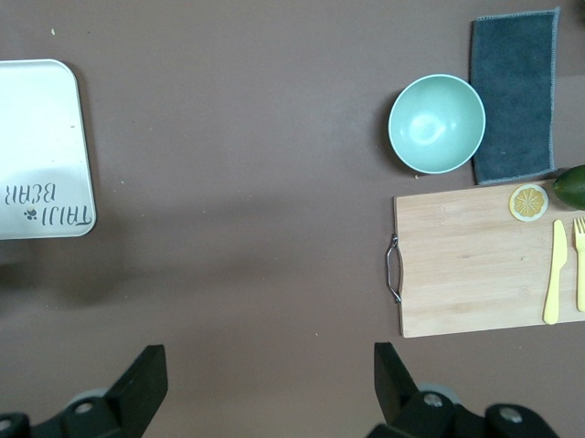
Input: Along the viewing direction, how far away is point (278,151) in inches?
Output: 21.2
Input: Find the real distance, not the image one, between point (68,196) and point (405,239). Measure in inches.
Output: 21.0
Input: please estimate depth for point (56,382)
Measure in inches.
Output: 24.1
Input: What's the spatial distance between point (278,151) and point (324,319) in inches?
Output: 11.2
